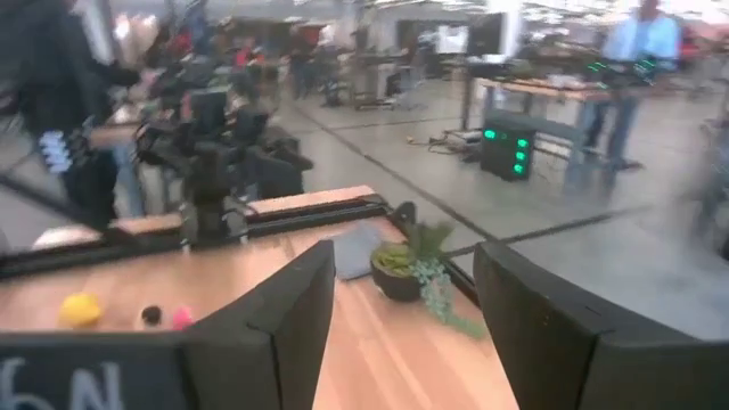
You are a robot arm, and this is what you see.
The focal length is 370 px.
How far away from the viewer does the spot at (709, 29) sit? 2.91 m
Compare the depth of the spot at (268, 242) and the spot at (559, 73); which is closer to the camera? The spot at (268, 242)
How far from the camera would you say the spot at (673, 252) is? 2.40 m
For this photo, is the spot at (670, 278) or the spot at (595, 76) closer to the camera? The spot at (670, 278)
